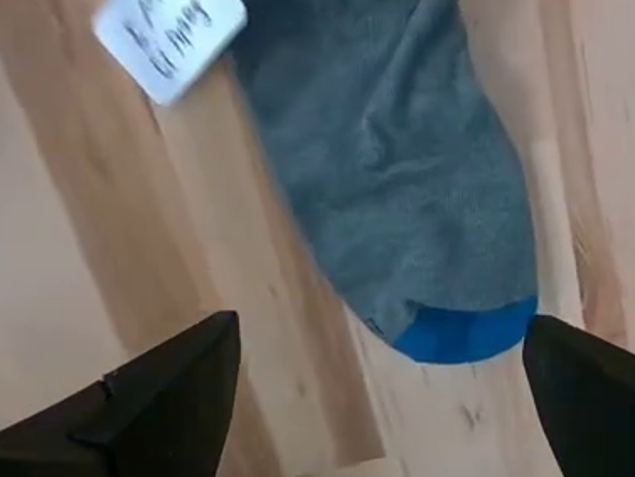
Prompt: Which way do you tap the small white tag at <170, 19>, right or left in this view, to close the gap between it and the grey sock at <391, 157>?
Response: Right.

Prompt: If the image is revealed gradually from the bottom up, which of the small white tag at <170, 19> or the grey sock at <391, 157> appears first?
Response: The grey sock.

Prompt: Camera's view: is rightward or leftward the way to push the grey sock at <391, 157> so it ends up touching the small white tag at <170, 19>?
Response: Leftward.

